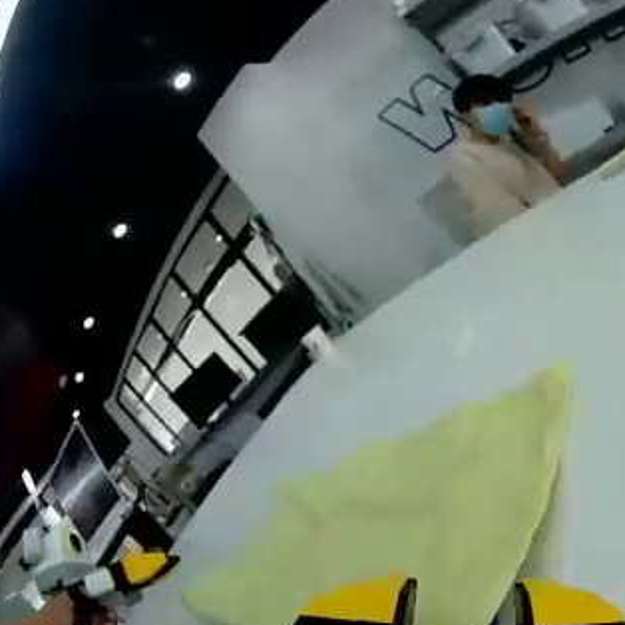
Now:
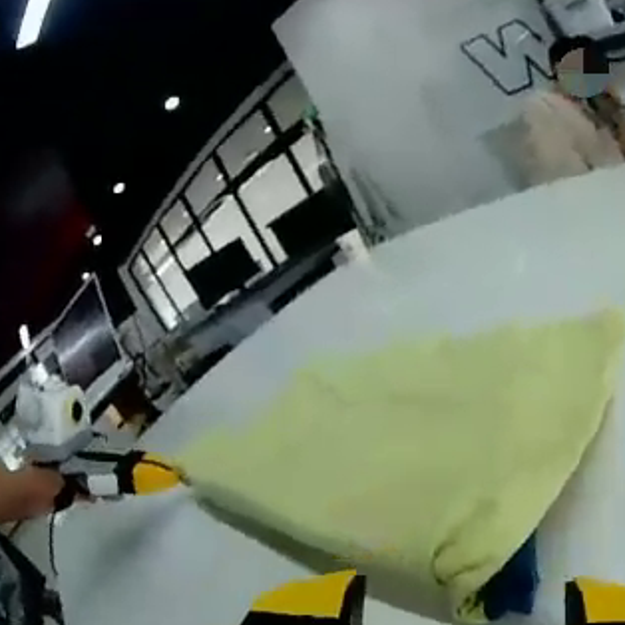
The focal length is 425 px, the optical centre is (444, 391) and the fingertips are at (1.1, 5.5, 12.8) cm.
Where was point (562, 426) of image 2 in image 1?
[510, 515]
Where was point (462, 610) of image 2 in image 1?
out of view
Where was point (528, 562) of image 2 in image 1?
out of view
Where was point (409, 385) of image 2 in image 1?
[377, 491]
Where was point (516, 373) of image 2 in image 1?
[467, 460]
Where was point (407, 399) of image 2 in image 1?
[376, 507]
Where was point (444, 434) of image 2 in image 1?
[409, 542]
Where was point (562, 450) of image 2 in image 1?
[511, 541]
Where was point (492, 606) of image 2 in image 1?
out of view
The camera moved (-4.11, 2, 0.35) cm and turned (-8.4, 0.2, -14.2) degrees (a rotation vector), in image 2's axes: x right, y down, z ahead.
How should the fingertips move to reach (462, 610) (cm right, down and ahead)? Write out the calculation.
Match in image 1: out of view, so can't triangulate
Estimated depth ≈ 13.3 cm
Right of the camera ≈ 0.6 cm
Down from the camera ≈ 7.6 cm
Offset = (right, down, depth) − fingertips = (0.6, 7.6, 13.3) − (1.1, 5.5, 12.8) = (-0.5, 2.1, 0.5) cm
Between the fingers? no
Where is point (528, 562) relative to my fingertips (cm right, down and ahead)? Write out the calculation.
Match in image 1: out of view, so can't triangulate
Estimated depth ≈ 14.8 cm
Right of the camera ≈ 3.1 cm
Down from the camera ≈ 6.4 cm
Offset = (right, down, depth) − fingertips = (3.1, 6.4, 14.8) − (1.1, 5.5, 12.8) = (2.0, 0.9, 2.0) cm
Between the fingers? no
